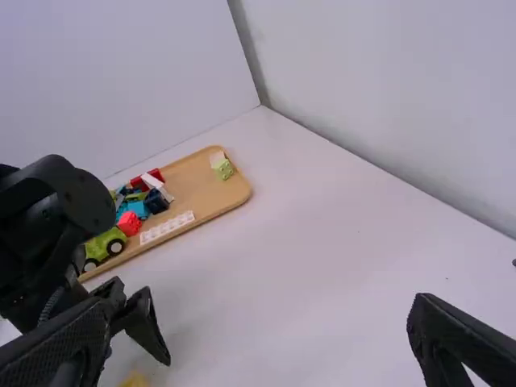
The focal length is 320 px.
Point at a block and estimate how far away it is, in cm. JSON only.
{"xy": [130, 223], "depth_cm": 54.3}
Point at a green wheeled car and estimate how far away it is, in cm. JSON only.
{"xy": [108, 245], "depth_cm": 51.2}
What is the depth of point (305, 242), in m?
0.422
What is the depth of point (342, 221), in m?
0.433
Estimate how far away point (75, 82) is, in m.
0.698
